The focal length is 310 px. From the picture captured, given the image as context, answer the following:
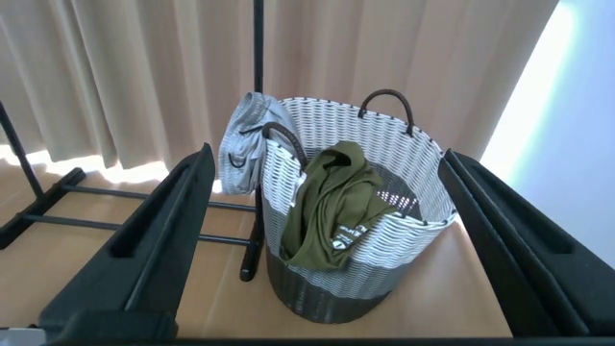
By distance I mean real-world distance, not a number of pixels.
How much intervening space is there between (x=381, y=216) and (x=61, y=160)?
3.990 feet

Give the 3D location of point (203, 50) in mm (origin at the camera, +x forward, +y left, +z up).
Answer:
(936, 310, 375)

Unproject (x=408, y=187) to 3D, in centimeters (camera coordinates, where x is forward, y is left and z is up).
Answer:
(72.3, -23.7, -3.0)

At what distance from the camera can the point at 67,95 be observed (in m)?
1.023

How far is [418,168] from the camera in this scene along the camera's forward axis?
685 millimetres

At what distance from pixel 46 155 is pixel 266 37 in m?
0.944

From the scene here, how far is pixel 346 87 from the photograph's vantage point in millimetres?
1026

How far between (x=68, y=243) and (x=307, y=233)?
0.777 m

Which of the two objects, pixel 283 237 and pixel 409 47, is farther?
pixel 409 47

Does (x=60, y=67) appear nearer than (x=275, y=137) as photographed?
No

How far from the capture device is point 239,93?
1023 millimetres

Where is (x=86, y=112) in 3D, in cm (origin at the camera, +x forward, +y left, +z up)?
(104.7, 74.2, 21.1)

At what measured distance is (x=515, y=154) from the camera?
908 millimetres

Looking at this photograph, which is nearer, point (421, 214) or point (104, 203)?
point (421, 214)

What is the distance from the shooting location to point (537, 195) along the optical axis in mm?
833

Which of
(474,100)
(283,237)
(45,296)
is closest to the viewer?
(283,237)

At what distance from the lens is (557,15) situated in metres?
0.771

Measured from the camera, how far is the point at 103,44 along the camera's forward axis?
2.970ft

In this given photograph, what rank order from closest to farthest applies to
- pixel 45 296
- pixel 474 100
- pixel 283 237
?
pixel 283 237 < pixel 45 296 < pixel 474 100

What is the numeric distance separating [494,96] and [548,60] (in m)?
0.154

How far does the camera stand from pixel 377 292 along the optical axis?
2.136ft

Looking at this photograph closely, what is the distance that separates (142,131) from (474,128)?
1128 mm

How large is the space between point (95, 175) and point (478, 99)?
1.311 meters
